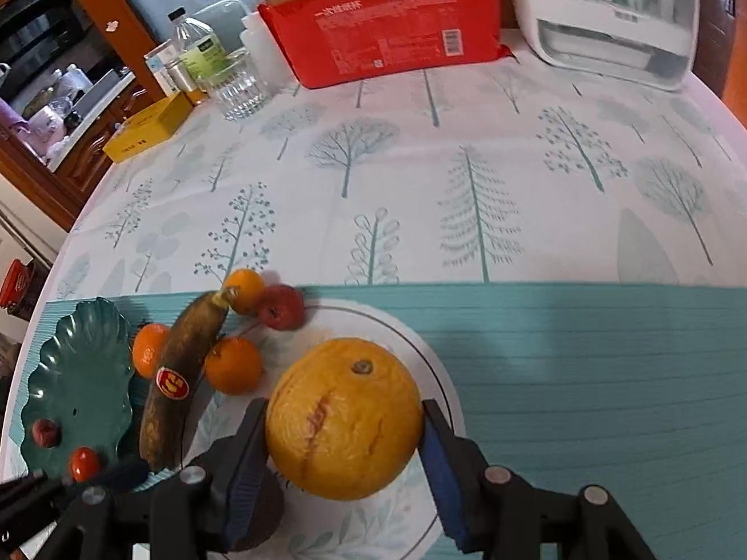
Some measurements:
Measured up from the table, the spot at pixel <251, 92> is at 3 cm.
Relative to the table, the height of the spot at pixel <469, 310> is 0 cm.
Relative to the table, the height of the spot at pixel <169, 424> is 2 cm.
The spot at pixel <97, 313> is 2 cm above the table.
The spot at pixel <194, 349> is 4 cm above the table.
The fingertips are 8 cm off the table.
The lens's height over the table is 20 cm.
